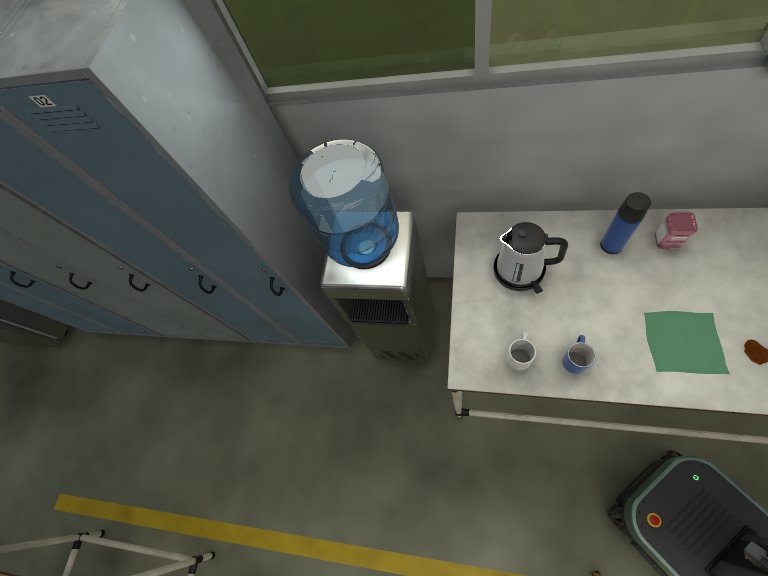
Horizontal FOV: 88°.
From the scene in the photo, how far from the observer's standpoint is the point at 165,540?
6.798ft

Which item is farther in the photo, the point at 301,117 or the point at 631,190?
the point at 631,190

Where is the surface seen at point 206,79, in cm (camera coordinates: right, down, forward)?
(-45.1, -52.9, 101.8)

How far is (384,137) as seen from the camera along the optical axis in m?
1.427

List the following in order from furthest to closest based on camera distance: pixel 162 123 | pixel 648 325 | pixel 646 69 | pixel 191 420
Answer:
pixel 191 420 > pixel 648 325 > pixel 646 69 > pixel 162 123

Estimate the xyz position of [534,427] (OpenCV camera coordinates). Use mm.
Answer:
(736, 682, 1962)

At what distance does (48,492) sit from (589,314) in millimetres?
2991

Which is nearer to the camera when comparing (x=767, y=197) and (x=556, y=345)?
(x=556, y=345)

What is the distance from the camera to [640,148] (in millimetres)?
1339

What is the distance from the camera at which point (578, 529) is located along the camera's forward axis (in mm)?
1760

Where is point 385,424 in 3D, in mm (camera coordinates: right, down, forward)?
(8, 716, 2104)

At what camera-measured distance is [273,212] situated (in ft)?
4.497

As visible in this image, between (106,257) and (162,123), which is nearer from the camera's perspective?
(162,123)

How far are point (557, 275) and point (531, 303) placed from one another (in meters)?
0.144

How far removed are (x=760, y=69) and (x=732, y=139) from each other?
25.9 cm

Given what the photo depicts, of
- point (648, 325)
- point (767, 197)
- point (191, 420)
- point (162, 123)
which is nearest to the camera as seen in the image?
point (162, 123)

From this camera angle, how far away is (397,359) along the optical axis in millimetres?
2175

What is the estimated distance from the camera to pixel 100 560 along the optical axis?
2092 mm

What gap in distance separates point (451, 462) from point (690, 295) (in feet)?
4.114

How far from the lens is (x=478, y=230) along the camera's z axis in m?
1.567

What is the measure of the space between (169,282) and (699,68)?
6.265ft

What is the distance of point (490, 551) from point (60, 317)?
268.1cm

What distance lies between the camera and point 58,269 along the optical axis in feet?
5.442
